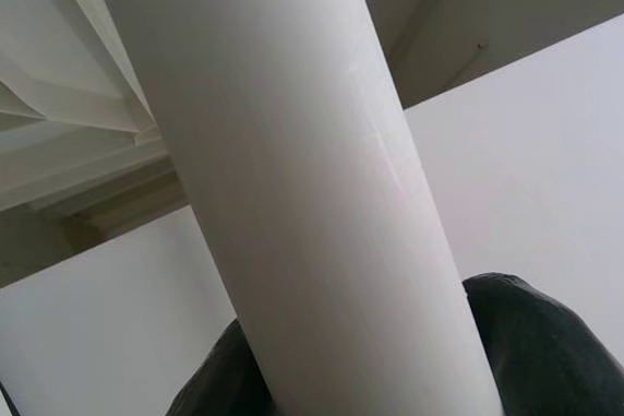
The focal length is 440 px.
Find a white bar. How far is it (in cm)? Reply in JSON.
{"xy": [273, 97], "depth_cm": 5.6}
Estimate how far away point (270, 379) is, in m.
0.06
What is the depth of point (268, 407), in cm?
6.3
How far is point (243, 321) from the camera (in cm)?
6.4
